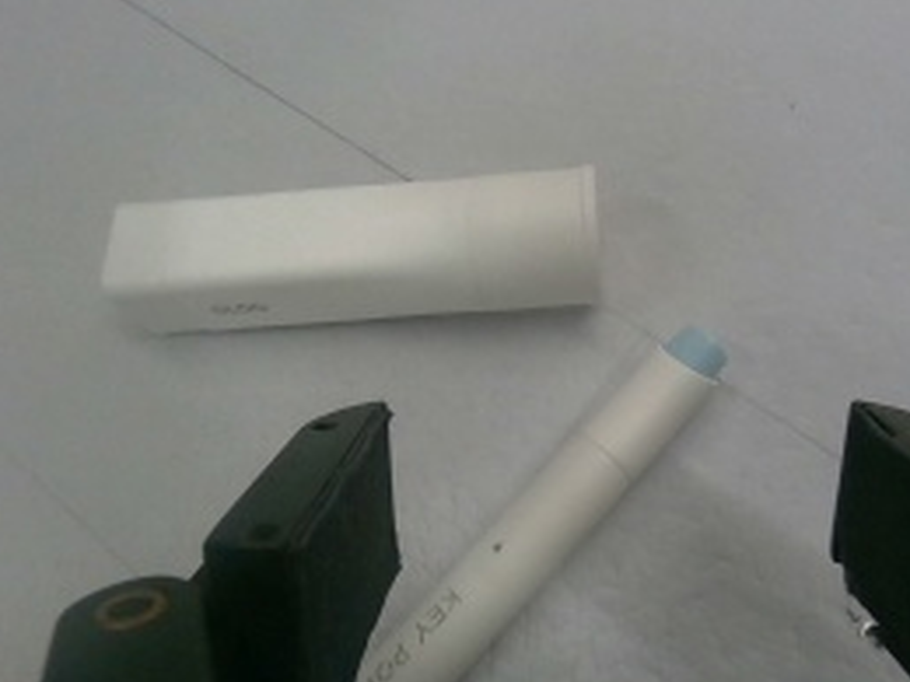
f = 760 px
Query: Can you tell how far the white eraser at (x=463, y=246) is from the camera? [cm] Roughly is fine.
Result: About 13cm
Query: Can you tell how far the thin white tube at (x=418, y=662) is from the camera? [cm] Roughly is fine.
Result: About 12cm
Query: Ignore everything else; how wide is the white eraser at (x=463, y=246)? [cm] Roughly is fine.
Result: About 2cm
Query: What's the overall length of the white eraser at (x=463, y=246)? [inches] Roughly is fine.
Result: About 3in
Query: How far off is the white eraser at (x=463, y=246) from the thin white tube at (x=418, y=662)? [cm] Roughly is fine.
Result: About 7cm
